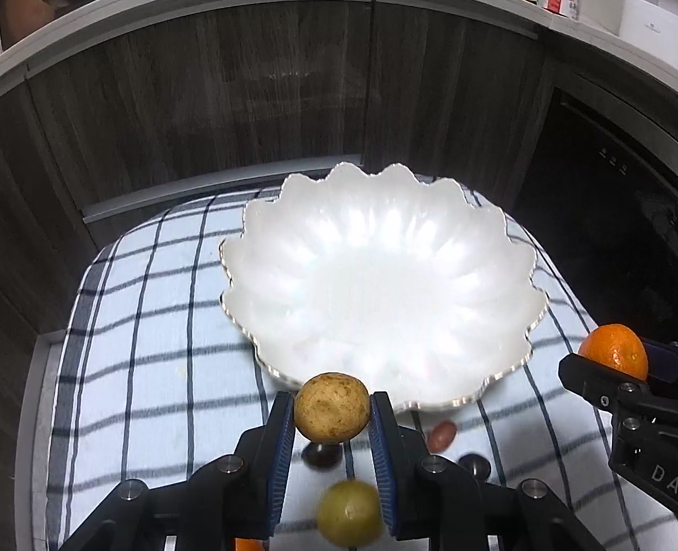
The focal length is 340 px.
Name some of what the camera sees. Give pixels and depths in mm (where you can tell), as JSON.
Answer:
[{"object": "white scalloped bowl", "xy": [384, 283], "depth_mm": 336}, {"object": "dark oven", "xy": [661, 228]}, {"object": "checked cloth", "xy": [142, 327], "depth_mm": 291}, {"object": "reddish fruit", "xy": [443, 433], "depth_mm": 224}, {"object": "speckled yellow-brown fruit", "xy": [332, 407], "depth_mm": 104}]

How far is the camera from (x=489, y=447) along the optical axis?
0.738 ft

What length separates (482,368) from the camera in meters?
0.24

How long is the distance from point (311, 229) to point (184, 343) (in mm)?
177

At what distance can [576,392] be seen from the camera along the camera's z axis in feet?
0.41

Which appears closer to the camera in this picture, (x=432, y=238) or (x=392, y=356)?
(x=392, y=356)

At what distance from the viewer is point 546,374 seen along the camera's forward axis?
26.7 centimetres

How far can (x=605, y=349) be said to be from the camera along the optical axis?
0.402 feet

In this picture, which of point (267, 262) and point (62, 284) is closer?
point (267, 262)

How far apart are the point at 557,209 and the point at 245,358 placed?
0.70 meters

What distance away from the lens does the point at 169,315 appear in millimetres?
304

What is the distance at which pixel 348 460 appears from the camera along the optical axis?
0.22 m

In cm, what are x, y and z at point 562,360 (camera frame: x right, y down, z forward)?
(11.3, 3.9, 13.8)

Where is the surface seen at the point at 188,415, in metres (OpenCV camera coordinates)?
(-0.123, 0.111, 0.237)

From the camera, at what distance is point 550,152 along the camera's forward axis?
60.1 cm

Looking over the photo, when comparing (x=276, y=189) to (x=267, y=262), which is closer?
(x=267, y=262)

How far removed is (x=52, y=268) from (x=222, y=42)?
24.53 inches

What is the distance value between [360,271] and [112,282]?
0.29 meters
